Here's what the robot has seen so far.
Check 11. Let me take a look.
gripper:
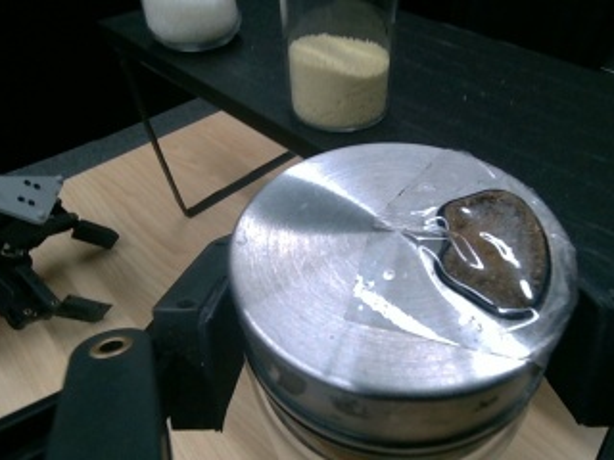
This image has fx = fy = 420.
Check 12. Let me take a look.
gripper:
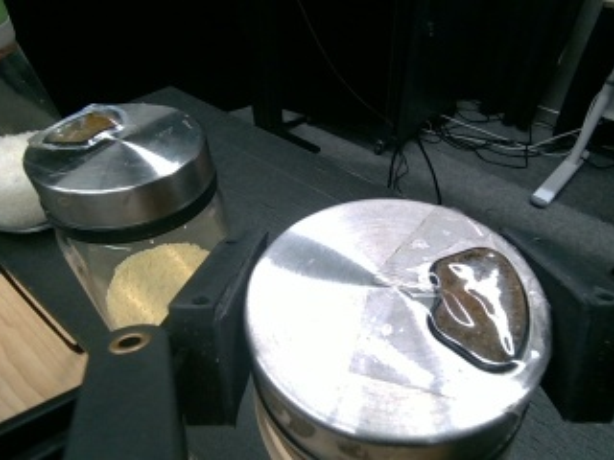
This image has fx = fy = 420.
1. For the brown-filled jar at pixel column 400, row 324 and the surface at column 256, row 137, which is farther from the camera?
the surface at column 256, row 137
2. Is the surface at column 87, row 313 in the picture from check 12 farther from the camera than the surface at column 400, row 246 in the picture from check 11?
yes
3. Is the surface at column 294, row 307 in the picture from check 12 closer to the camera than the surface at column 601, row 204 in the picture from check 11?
yes
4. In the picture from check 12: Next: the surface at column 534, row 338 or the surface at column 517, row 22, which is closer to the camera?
the surface at column 534, row 338
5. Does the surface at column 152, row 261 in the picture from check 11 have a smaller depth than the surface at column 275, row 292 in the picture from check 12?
no
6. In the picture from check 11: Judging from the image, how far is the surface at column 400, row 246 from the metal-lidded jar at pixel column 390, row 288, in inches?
0.4 in
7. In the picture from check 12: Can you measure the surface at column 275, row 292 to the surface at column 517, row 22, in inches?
78.8 in
